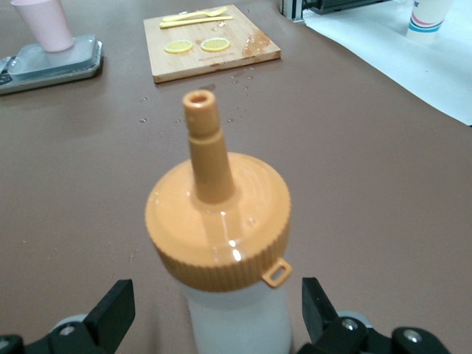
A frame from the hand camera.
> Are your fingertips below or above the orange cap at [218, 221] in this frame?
below
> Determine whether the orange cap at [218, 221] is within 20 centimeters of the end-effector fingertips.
yes
